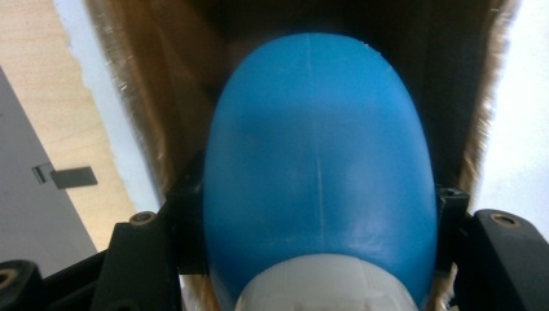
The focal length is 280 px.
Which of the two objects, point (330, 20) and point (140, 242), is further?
point (330, 20)

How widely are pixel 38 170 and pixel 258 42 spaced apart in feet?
4.494

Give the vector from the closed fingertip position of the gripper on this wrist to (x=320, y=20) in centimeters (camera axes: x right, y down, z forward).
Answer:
(2.6, -11.2, 10.3)

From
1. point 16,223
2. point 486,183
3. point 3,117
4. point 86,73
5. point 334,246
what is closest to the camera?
point 334,246

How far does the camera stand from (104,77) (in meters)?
0.243

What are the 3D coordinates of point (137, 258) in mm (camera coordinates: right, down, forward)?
(-29, 22, 60)

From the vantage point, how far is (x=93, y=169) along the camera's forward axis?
0.293 metres

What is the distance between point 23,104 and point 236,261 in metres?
0.316

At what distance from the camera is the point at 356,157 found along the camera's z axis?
0.220 ft

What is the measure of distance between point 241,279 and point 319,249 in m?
0.020

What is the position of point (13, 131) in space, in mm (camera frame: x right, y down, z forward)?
(-1021, -95, 1091)

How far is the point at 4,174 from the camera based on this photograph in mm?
1176

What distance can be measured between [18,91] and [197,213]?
11.77 inches

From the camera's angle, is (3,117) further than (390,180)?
Yes

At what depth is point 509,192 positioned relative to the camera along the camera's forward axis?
10.74 inches

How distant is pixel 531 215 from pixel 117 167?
1.395ft

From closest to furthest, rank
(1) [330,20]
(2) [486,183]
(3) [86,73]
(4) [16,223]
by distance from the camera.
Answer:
(1) [330,20]
(3) [86,73]
(2) [486,183]
(4) [16,223]

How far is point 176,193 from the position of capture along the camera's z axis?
7.5 cm

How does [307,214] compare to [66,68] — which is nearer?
[307,214]

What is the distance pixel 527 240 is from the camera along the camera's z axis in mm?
64

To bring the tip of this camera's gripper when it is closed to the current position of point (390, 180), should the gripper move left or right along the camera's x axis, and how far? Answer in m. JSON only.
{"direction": "right", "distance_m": 0.018}

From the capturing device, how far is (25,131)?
1.093 m

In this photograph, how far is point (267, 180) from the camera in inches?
2.69

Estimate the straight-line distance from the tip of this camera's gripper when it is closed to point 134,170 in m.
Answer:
0.228

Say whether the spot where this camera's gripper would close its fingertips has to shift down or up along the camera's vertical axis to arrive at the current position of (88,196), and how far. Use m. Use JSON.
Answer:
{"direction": "down", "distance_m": 0.037}

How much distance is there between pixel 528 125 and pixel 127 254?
12.55 inches

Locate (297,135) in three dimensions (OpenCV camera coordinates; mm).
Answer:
(5, -5, 69)
